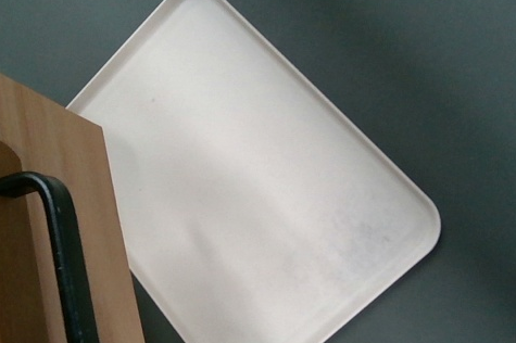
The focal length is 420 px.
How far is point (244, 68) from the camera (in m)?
0.437
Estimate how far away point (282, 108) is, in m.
0.424
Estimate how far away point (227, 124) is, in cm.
43.9
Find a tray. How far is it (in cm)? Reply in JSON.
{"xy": [269, 221], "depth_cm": 42.0}
